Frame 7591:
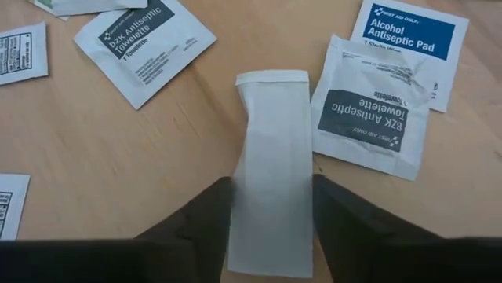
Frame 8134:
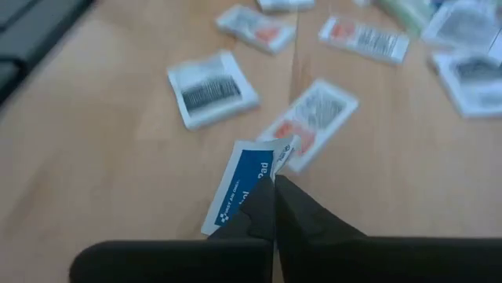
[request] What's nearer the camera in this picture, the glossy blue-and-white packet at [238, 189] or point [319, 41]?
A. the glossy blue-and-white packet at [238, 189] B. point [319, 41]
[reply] A. the glossy blue-and-white packet at [238, 189]
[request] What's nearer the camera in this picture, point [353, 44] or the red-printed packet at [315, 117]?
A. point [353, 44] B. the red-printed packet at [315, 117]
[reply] B. the red-printed packet at [315, 117]
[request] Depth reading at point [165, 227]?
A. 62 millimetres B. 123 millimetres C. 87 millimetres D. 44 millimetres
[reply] B. 123 millimetres
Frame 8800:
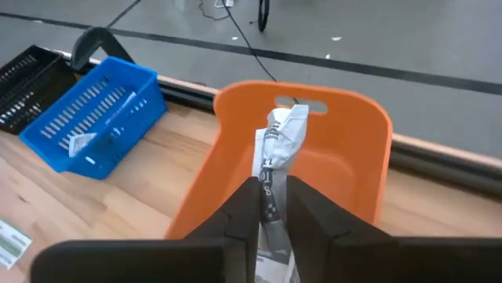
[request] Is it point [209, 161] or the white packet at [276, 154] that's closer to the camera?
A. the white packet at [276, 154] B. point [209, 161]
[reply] A. the white packet at [276, 154]
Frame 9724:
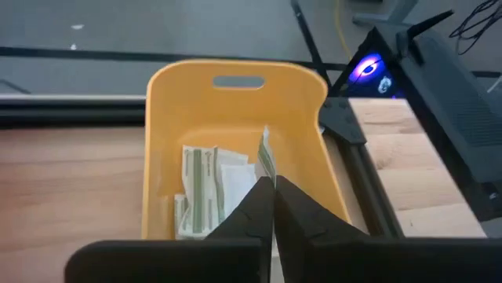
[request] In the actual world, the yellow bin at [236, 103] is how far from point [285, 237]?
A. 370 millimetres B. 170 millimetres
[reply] B. 170 millimetres
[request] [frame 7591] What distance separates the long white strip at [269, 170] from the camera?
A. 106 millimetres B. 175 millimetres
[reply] A. 106 millimetres
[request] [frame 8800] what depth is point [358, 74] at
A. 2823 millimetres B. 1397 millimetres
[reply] B. 1397 millimetres
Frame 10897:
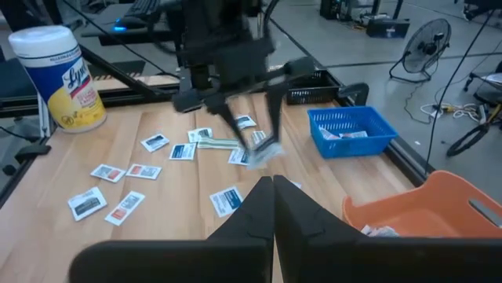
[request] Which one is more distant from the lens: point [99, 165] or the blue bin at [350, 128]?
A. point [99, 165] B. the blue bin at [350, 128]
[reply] B. the blue bin at [350, 128]
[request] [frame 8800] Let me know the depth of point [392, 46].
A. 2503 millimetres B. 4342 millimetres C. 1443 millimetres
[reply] C. 1443 millimetres
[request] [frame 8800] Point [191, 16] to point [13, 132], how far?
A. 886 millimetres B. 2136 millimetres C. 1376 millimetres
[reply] B. 2136 millimetres
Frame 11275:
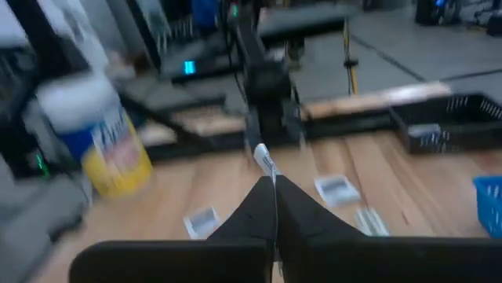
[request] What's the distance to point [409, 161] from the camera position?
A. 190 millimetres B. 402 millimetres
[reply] B. 402 millimetres
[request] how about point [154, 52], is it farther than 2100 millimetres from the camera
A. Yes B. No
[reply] A. Yes
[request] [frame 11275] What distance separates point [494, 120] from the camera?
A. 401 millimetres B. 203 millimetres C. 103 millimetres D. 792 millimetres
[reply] A. 401 millimetres
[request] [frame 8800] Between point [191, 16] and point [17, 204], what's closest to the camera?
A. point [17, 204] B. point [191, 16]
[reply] A. point [17, 204]
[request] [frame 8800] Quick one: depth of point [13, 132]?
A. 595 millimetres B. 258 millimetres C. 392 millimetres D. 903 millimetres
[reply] C. 392 millimetres
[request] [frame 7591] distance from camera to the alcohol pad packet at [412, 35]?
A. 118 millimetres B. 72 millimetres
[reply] A. 118 millimetres
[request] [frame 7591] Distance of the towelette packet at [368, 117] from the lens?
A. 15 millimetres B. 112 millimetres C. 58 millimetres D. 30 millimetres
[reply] B. 112 millimetres
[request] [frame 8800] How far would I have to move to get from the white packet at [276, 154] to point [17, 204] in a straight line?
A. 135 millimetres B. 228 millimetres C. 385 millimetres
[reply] C. 385 millimetres
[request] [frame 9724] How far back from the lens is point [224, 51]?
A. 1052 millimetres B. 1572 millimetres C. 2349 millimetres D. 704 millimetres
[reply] B. 1572 millimetres
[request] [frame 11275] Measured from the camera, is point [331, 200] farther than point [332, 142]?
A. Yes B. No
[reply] B. No
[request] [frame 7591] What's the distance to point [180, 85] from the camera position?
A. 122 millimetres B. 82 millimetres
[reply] A. 122 millimetres
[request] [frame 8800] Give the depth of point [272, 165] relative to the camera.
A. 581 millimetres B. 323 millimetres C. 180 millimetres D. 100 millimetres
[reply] D. 100 millimetres
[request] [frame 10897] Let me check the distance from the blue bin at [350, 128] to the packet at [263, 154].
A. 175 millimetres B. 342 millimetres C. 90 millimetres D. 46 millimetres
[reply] B. 342 millimetres
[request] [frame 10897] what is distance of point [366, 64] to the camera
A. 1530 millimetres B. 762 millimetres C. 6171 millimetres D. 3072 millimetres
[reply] D. 3072 millimetres
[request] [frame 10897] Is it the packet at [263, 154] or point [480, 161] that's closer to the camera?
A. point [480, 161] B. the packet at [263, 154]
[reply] B. the packet at [263, 154]
